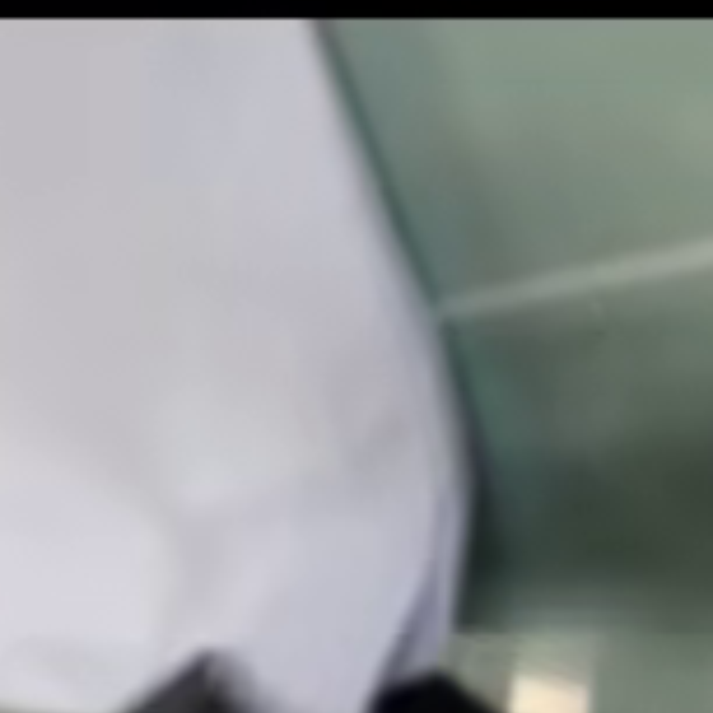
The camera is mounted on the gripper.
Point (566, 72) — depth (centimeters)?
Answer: 11.3 cm
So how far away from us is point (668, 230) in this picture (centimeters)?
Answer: 11.8 cm
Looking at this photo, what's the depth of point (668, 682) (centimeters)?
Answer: 15.8 cm
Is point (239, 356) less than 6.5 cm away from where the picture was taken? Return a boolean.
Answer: False
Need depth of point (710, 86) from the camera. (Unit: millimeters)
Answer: 108 mm
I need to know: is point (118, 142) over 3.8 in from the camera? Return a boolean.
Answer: True
